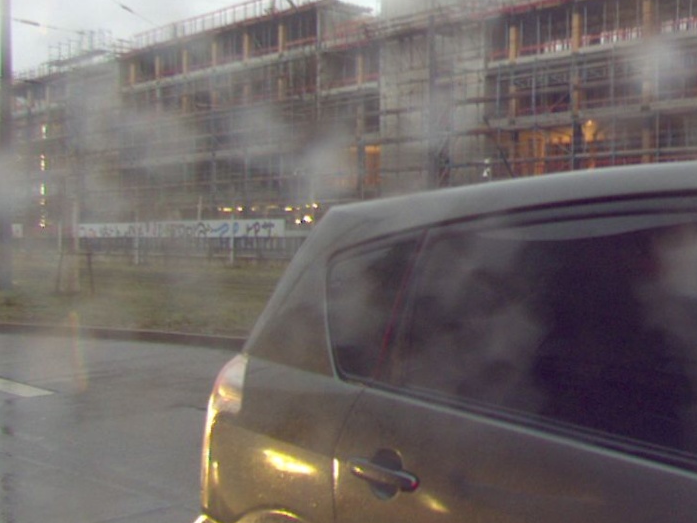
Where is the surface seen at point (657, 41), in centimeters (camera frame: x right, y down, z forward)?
(1725, -1203, 5350)

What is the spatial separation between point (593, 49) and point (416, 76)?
12.6 metres

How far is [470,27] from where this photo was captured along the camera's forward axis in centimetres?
6525

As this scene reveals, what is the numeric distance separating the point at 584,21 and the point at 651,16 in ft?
16.5

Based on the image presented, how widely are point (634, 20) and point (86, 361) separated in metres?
55.8

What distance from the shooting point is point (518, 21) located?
205 ft

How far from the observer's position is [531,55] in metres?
67.6

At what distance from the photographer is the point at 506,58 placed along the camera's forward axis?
2495 inches

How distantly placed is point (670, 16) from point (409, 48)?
756 inches

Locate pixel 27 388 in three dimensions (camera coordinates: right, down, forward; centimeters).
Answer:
(-287, 113, 1014)

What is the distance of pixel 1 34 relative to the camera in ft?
96.9

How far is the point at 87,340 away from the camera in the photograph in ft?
47.4

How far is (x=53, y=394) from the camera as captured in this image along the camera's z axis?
383 inches

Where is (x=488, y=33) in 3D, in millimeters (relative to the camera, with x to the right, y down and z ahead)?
(9306, -14665, 65132)

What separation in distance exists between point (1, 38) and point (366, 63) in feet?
159

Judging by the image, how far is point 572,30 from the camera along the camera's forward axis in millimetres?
58549

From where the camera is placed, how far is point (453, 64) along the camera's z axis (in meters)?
67.8
